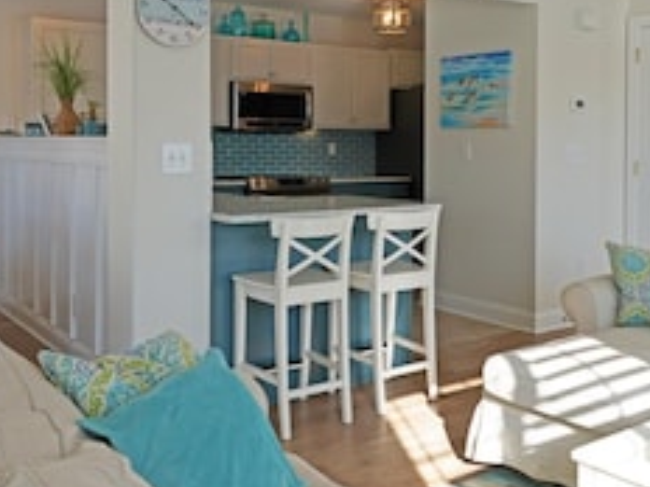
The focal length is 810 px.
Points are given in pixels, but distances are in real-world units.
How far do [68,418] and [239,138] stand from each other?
562cm

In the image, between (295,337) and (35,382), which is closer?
(35,382)

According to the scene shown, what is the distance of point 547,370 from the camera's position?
2.88 m

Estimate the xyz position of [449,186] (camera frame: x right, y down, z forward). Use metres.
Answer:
(0.92, -0.43, 5.78)

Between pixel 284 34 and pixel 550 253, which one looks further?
pixel 284 34

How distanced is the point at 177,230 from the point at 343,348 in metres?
0.89

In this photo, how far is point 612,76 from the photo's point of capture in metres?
5.26

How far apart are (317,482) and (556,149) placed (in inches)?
143

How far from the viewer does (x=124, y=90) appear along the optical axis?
11.7 ft

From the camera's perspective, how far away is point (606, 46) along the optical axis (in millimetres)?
5226

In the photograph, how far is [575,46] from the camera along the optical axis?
506 cm

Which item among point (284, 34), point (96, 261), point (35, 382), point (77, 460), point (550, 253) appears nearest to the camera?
point (77, 460)

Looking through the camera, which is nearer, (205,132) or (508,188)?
(205,132)

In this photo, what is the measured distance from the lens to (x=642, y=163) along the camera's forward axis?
5.24m

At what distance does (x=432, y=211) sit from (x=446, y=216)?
2.05 metres

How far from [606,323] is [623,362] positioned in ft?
1.65

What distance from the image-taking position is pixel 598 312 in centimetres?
329

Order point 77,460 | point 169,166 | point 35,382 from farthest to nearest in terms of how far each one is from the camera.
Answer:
point 169,166, point 35,382, point 77,460

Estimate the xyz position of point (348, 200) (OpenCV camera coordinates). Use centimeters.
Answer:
(15, -25, 447)

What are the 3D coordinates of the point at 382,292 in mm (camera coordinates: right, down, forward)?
(285, 214, 3768)

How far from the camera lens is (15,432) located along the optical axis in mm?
1539

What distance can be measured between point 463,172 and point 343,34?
2.45 m

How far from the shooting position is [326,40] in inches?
290
